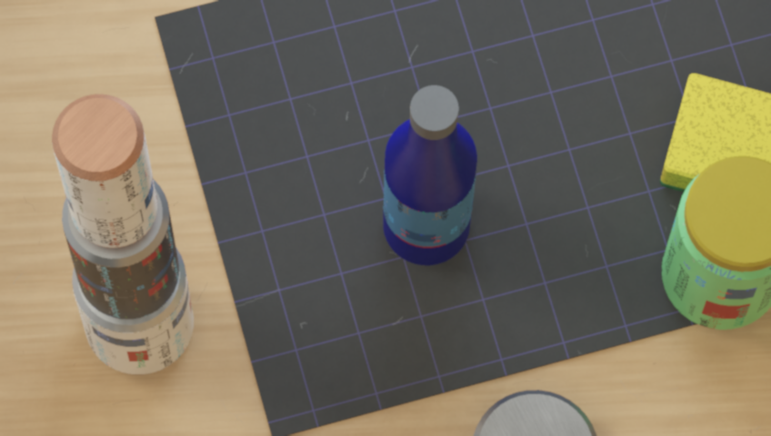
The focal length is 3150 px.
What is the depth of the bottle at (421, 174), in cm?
203.0
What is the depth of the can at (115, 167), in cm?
182.0
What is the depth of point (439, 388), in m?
2.136
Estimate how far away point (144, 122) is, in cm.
219.7
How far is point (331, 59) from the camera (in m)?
2.210
